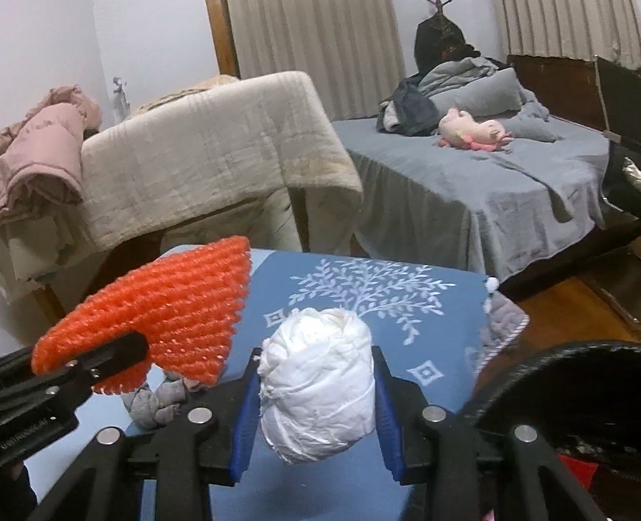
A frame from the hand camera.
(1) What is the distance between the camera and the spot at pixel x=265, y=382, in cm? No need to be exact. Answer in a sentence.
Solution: The distance from the camera to the spot at pixel x=265, y=382 is 10 cm.
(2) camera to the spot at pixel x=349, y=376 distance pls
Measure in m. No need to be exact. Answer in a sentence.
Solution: The distance between the lens and the spot at pixel x=349, y=376 is 0.09 m.
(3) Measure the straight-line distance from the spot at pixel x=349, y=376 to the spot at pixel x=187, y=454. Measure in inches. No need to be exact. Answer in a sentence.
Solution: The estimated distance from the spot at pixel x=187, y=454 to the spot at pixel x=349, y=376 is 2 in.
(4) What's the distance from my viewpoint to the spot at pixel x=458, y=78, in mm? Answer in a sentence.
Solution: The spot at pixel x=458, y=78 appears at a camera distance of 1373 mm.
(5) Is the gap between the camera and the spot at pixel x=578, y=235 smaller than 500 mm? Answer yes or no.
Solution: no
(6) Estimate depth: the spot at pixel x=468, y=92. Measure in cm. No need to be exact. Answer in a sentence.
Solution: Seen from the camera, the spot at pixel x=468, y=92 lies at a depth of 131 cm.
